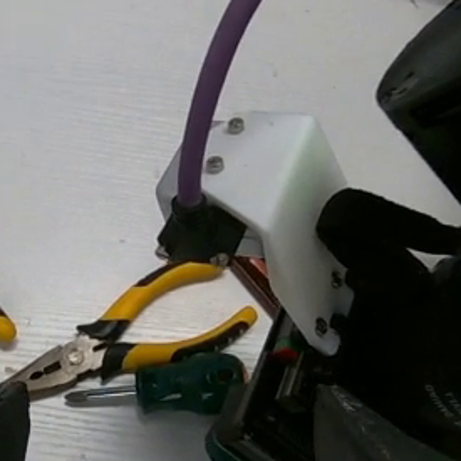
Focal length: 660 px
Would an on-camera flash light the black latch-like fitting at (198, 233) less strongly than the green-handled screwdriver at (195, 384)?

no

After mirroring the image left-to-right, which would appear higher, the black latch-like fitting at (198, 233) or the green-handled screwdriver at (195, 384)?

the black latch-like fitting

